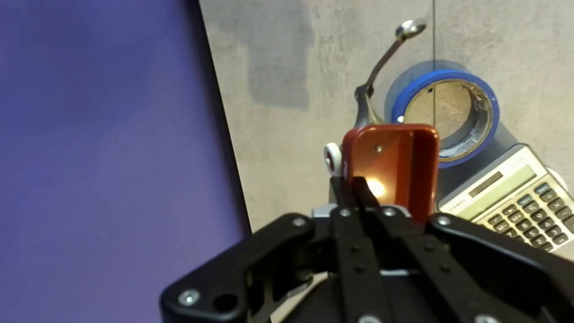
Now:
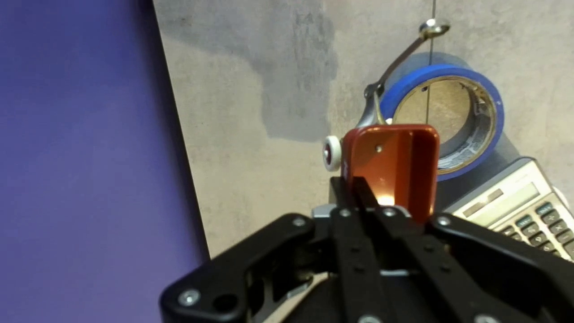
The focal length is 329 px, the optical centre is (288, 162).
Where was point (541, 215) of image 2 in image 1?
[539, 194]
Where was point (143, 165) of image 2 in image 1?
[199, 164]
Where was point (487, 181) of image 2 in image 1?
[488, 165]
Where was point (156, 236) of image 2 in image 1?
[209, 223]
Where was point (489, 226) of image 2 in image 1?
[494, 206]
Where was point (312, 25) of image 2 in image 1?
[333, 44]
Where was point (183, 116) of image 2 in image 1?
[231, 122]
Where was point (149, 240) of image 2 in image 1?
[204, 227]
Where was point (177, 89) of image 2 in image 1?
[226, 101]
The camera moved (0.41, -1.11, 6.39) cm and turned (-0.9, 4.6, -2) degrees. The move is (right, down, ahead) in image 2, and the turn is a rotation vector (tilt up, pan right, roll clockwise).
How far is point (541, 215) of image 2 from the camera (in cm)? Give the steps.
In image 1: (539, 194)
Lens distortion: small
With the camera's turn undone = (539, 194) rotated by (0.9, -4.6, 2) degrees = (498, 195)
Parallax in x = 498 − 541 = -43 px
Pixels from centre = 498 − 288 = 210 px
Depth = (focal length × move right − pixels from centre × move ahead) / parallax = (329 × 0.41 − 210 × 6.39) / (-43) = (134.89 − 1341.9) / (-43) = -1207.01 / (-43) = 28.1 cm
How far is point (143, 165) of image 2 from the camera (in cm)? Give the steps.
In image 1: (199, 164)
Lens distortion: small
With the camera's turn undone = (199, 164) rotated by (0.9, -4.6, 2) degrees = (170, 155)
Parallax in x = 170 − 143 = 27 px
Pixels from centre = 170 − 288 = -118 px
Depth = (focal length × move right − pixels from centre × move ahead) / parallax = (329 × 0.41 − (-118) × 6.39) / 27 = (134.89 − (-754.02)) / 27 = 888.91 / 27 = 32.9 cm
